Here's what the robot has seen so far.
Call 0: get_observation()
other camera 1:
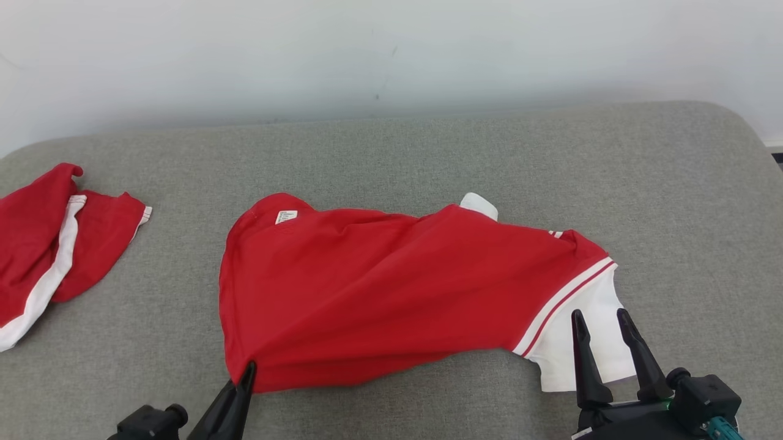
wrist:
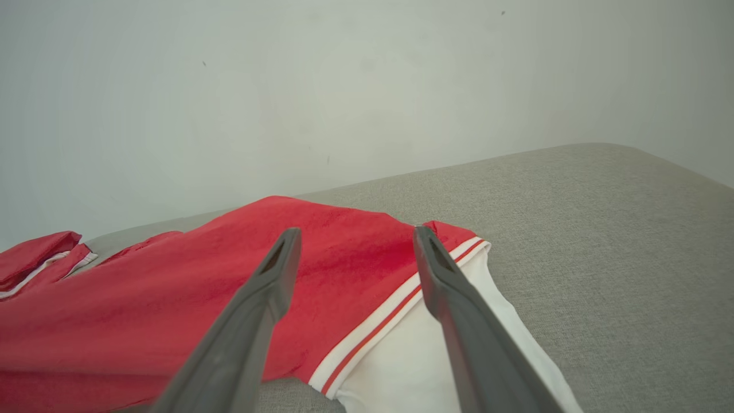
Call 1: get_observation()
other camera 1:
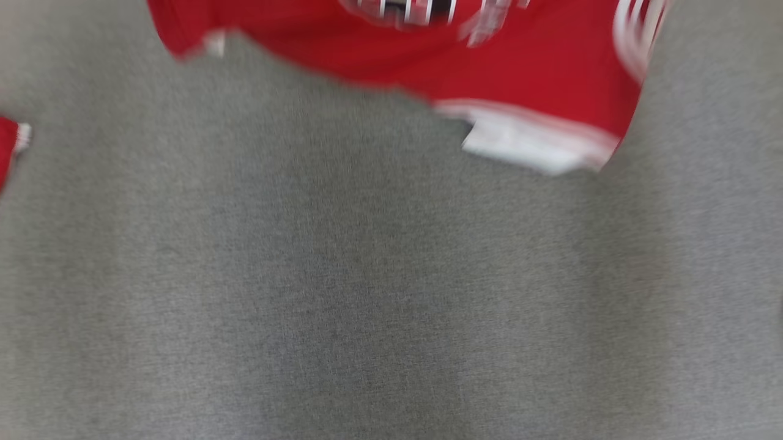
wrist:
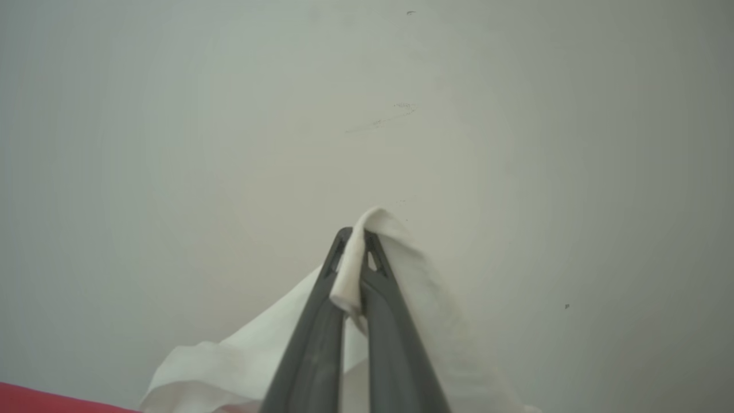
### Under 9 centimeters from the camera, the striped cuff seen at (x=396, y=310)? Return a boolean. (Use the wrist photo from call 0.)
false

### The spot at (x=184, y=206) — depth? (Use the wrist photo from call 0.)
Looks like 72 centimeters.

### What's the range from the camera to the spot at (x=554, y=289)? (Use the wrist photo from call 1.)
Roughly 36 centimeters from the viewpoint.

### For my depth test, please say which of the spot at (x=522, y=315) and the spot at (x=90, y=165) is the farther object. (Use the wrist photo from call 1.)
the spot at (x=90, y=165)

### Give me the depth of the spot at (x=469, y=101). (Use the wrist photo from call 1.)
36 centimeters from the camera.

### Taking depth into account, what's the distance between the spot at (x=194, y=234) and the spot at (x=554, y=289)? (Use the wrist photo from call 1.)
They're about 52 centimeters apart.

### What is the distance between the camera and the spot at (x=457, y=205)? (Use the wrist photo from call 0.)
It's 32 centimeters away.

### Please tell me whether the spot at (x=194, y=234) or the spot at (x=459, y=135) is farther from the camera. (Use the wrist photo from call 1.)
The more distant is the spot at (x=194, y=234).

